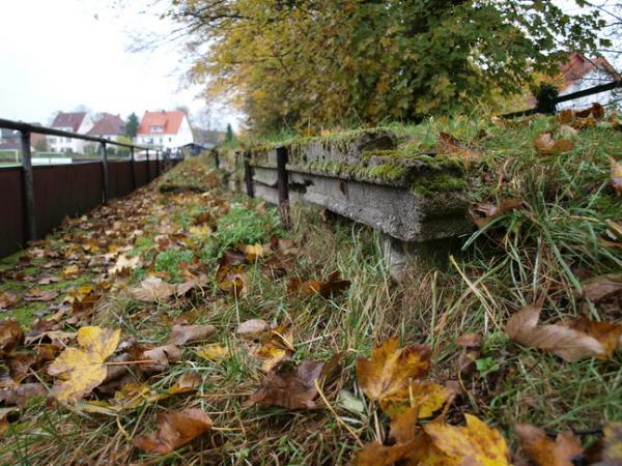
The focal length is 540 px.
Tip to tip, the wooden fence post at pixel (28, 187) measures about 98.7 cm.
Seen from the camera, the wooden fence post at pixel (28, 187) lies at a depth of 491.2 cm.
